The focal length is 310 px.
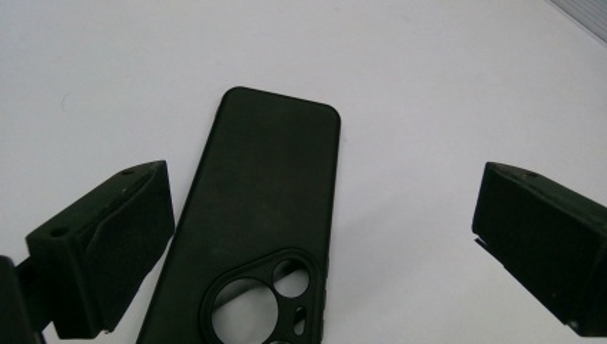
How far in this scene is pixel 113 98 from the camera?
19.4 centimetres

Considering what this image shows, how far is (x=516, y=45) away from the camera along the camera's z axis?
0.29 m

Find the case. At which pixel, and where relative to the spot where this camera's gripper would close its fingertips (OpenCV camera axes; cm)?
(258,215), offset (-3.3, 2.1, 5.0)

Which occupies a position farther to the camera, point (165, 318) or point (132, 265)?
point (165, 318)

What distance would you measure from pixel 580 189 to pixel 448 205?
10.8 cm

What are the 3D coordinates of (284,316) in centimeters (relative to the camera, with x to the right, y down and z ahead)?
(-0.9, 6.5, 13.9)

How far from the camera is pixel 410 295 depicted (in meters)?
0.17

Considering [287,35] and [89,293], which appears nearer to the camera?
[89,293]

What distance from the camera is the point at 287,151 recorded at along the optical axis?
0.604ft

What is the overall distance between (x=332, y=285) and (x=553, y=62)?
0.30 m

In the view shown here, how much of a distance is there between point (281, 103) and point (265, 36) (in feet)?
0.25

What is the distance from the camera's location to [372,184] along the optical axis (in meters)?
0.19

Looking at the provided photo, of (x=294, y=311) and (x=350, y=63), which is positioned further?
(x=350, y=63)

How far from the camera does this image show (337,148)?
0.19 m

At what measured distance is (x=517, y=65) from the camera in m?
0.28

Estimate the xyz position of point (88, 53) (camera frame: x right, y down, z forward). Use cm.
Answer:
(-14.5, -8.0, 20.7)

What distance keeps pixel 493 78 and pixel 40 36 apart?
1.125ft

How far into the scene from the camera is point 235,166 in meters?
0.17
